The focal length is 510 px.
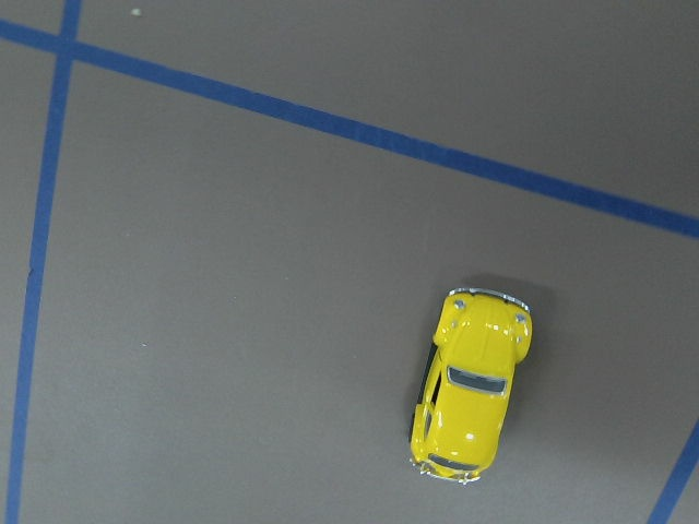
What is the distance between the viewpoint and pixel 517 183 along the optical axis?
0.272 metres

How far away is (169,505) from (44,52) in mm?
289

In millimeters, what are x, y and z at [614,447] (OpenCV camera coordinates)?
(153, 106, 292)

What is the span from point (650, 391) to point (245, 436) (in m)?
0.239

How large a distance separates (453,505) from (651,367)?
0.141m

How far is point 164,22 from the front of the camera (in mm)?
280

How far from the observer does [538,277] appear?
0.921 feet

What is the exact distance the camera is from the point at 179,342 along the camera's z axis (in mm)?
310

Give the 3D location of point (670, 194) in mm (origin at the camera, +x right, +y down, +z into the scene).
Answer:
(168, -37, 266)

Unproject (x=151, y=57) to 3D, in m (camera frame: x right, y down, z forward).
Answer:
(-0.111, -0.116, 0.283)

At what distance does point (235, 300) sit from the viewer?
0.302 metres

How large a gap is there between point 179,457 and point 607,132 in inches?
12.46

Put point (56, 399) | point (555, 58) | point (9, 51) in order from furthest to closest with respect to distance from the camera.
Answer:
point (56, 399)
point (9, 51)
point (555, 58)

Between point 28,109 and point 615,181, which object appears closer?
point 615,181

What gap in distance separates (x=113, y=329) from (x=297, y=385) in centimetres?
12.0

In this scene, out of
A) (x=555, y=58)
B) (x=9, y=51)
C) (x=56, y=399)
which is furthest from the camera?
(x=56, y=399)

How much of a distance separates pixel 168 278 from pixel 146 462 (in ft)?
0.408

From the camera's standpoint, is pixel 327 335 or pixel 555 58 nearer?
pixel 555 58

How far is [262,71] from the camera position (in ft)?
0.913

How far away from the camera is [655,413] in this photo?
28.6 centimetres

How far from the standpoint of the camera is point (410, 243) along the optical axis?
0.286 m

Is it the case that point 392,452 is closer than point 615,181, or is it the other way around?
point 615,181

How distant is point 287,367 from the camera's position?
30.6 centimetres
